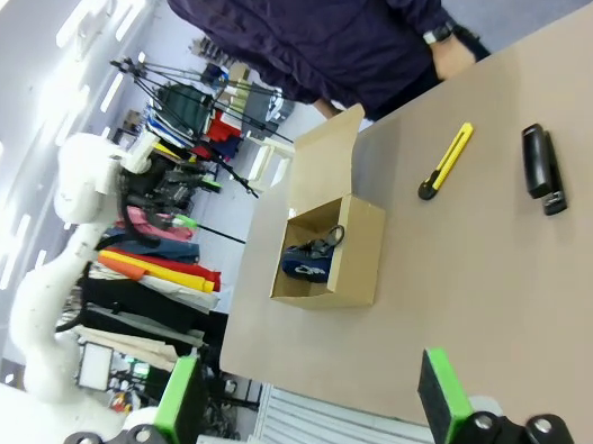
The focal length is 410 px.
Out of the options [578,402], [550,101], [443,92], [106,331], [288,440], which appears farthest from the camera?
[106,331]

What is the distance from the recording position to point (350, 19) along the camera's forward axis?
0.776 m

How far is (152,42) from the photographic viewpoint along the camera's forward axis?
568.6 centimetres

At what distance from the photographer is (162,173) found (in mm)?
722

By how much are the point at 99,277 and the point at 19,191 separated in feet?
9.802

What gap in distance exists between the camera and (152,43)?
568.9 centimetres

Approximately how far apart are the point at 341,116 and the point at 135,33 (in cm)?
619.8

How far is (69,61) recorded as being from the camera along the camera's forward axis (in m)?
3.960

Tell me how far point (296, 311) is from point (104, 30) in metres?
5.277

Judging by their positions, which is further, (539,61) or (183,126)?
(183,126)

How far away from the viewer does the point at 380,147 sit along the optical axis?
835 mm

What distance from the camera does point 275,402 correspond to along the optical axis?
1.108m

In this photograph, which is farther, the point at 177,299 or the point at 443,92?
the point at 177,299

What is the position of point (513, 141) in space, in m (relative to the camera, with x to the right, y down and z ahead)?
(0.315, -0.122, 0.527)

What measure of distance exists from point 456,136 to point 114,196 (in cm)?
65.1

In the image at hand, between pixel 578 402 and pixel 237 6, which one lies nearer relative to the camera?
pixel 578 402

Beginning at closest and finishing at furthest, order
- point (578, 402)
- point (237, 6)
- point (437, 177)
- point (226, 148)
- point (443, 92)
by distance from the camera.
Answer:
point (578, 402) → point (437, 177) → point (443, 92) → point (237, 6) → point (226, 148)

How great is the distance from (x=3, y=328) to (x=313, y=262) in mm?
6069

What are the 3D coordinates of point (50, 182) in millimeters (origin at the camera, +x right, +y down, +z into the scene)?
(-3680, -633, 5308)

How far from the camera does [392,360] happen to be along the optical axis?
0.595 meters

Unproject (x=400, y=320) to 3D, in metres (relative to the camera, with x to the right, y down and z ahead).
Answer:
(0.163, 0.155, 0.613)

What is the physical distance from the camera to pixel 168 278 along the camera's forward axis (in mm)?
2136

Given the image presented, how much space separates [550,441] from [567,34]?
0.631 meters
